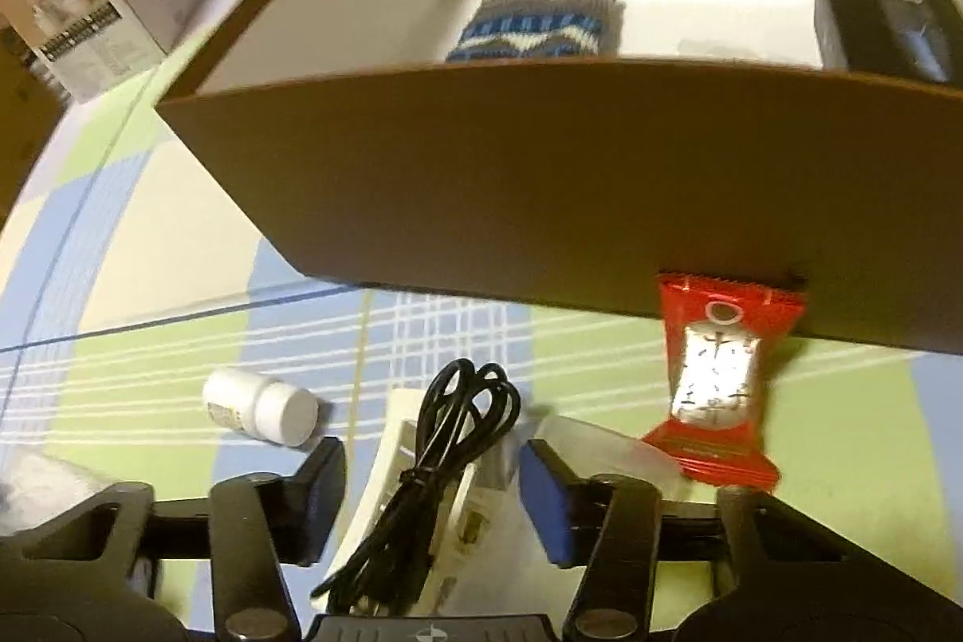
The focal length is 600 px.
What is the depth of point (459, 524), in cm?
16.7
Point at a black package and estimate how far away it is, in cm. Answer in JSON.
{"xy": [877, 18], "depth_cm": 19.0}
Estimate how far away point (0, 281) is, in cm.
42.8
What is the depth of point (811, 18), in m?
0.26
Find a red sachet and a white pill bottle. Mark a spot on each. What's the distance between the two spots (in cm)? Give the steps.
Red sachet: pixel (721, 328), depth ≈ 17.1 cm
White pill bottle: pixel (265, 407), depth ≈ 23.0 cm
Difference in the image plane ≈ 16.0 cm
Depth difference = 23.0 - 17.1 = 5.9 cm
Total distance = √(difference in the image plane² + depth difference²) = √(16.0² + 5.9²) = 17.1 cm
